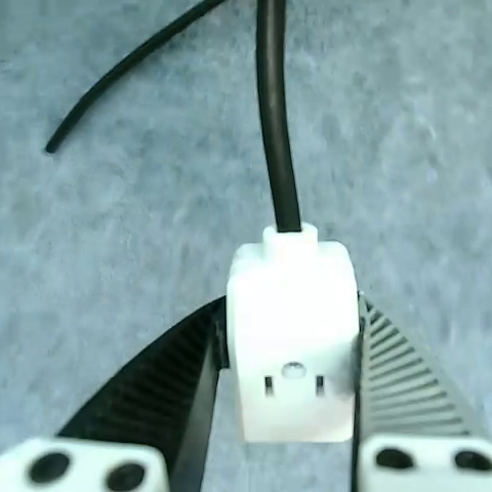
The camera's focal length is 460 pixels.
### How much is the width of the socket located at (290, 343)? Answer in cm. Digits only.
3.1

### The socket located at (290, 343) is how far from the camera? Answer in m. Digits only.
0.110

